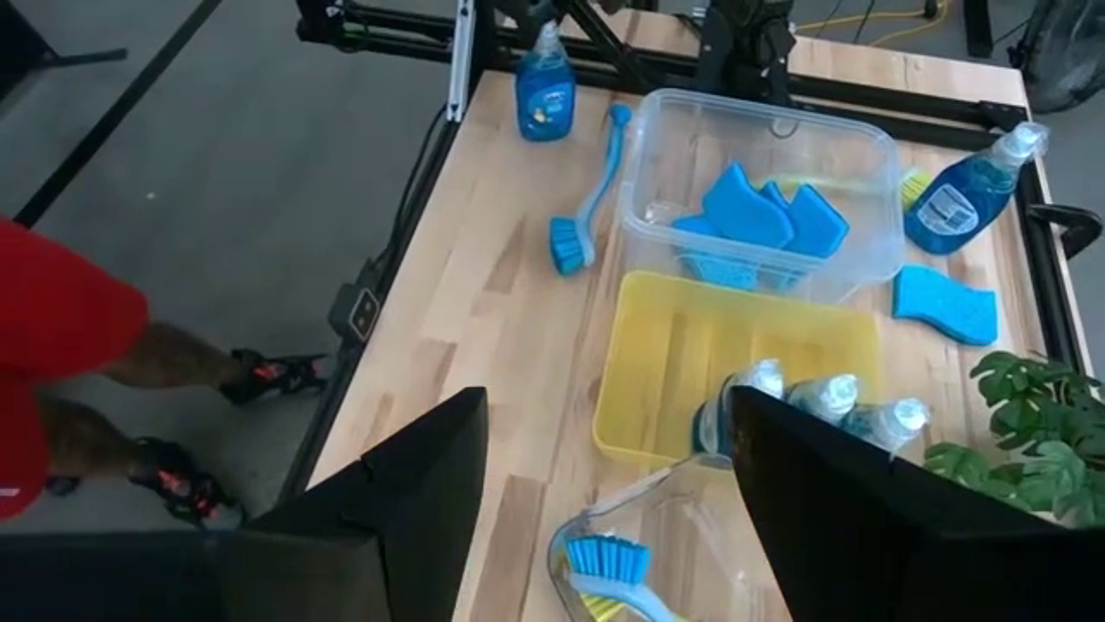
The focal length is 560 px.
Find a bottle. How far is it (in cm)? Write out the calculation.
Pixel: (960, 204)
Opposite edges: (960, 162), (1001, 209)
Span in the image = sqrt((1001 - 960)^2 + (209 - 162)^2) = 62 px
Real span ≈ 6.4 cm
Depth = focal length * real span / span in the image = 560 * 6.4 / 62 = 57.8 cm
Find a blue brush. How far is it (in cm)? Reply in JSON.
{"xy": [570, 230], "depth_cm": 63.6}
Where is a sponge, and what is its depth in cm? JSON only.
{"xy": [938, 301], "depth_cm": 61.3}
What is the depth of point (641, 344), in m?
0.603
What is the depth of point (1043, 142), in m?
0.529
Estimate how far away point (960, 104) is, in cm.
76.4
